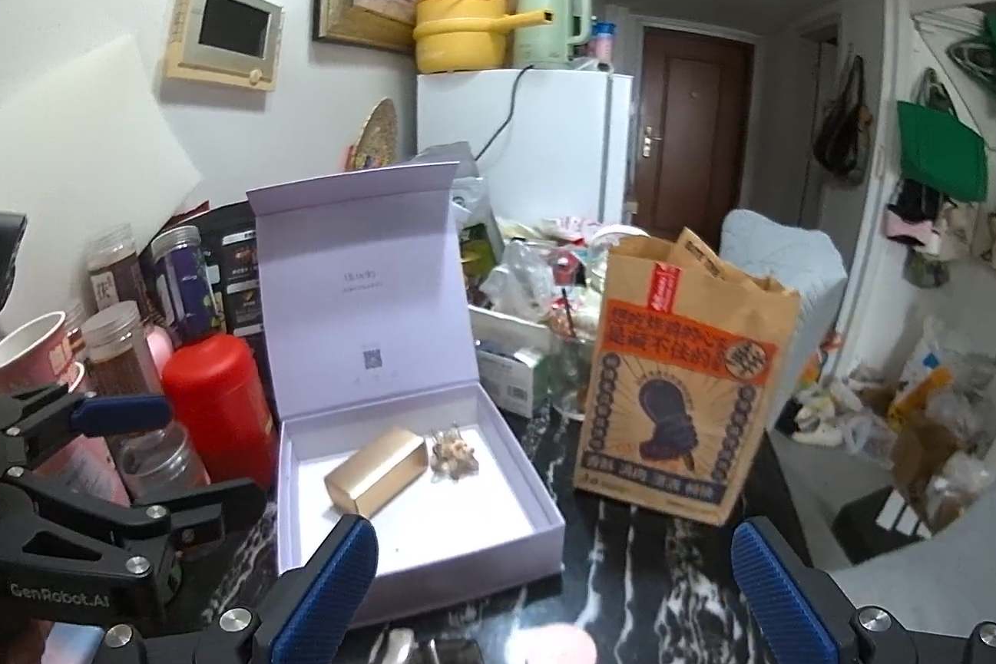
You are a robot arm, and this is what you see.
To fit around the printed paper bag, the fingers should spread 14.7 cm.
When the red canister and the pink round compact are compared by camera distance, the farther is the red canister.
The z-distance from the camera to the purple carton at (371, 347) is 46.3 cm.
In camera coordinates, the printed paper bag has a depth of 34.7 cm.
